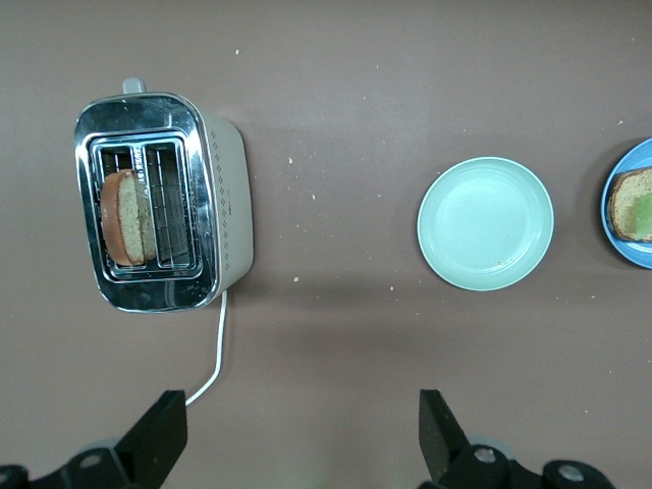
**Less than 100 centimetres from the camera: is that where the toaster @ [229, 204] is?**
Yes

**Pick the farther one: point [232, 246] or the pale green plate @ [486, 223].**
pale green plate @ [486, 223]

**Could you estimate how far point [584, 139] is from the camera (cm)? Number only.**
57.2

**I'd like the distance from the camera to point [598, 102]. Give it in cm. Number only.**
56.4

